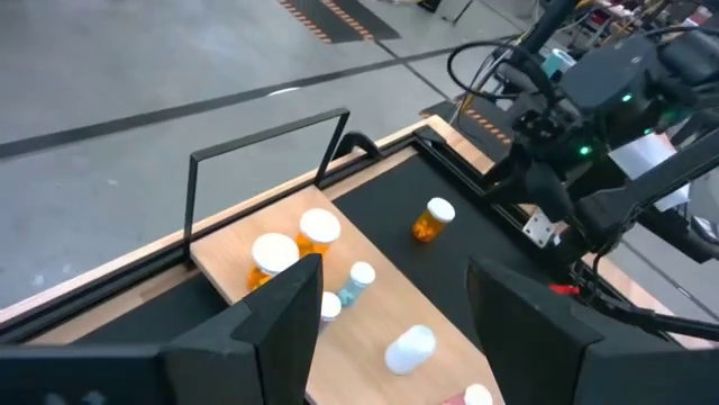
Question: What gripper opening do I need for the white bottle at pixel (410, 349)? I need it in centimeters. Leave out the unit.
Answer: 3.3

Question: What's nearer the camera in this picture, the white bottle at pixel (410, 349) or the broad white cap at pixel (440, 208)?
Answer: white bottle

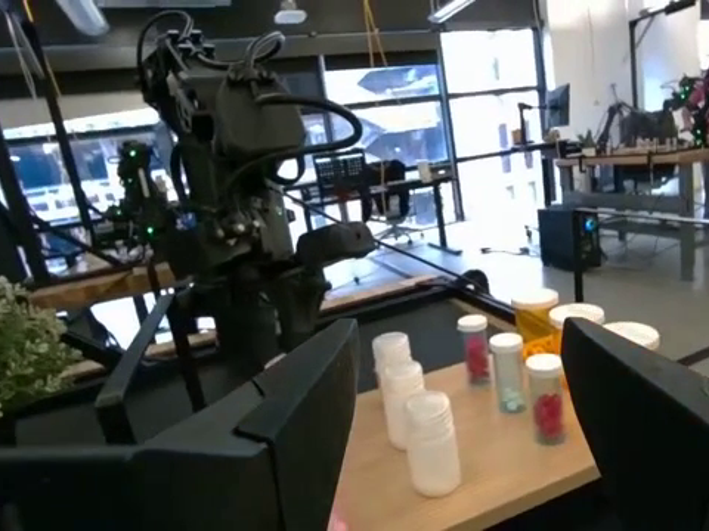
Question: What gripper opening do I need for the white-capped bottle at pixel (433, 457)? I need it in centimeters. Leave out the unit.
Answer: 3.3

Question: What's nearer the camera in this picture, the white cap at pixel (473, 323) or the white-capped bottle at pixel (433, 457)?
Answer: white-capped bottle

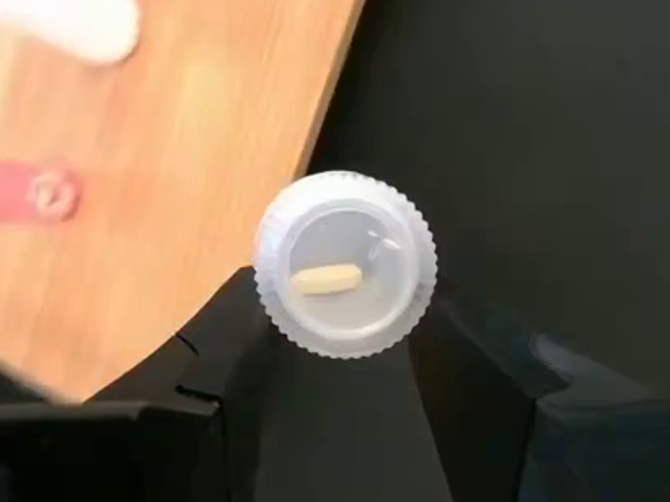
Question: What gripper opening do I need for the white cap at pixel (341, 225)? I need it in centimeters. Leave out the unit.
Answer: 3.2

